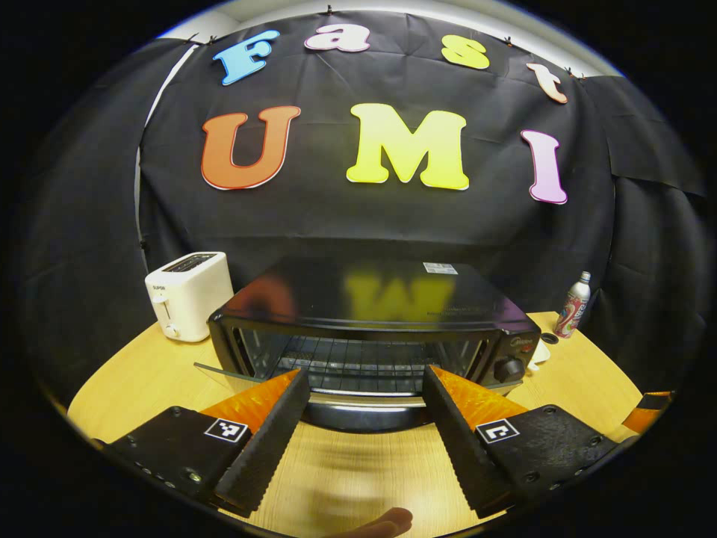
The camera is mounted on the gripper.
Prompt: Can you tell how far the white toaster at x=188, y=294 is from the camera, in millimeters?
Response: ~350 millimeters.

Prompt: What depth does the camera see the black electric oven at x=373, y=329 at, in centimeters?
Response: ~17.3 centimeters.

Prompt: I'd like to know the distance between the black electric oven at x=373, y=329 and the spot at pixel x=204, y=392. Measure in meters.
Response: ~0.313 meters.

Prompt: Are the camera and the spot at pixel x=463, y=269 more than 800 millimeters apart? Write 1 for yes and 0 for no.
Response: 0

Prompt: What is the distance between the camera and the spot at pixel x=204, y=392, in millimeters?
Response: ~263 millimeters.

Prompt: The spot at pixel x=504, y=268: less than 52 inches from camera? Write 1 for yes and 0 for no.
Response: 1

